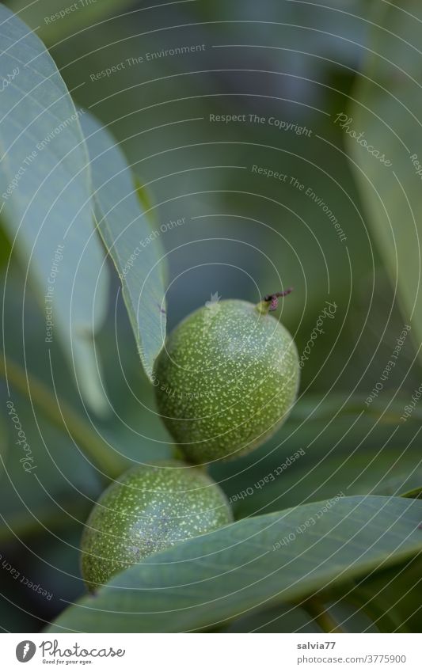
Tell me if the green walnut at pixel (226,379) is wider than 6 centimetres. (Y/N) N
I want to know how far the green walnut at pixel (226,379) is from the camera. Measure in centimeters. 29.7 centimetres
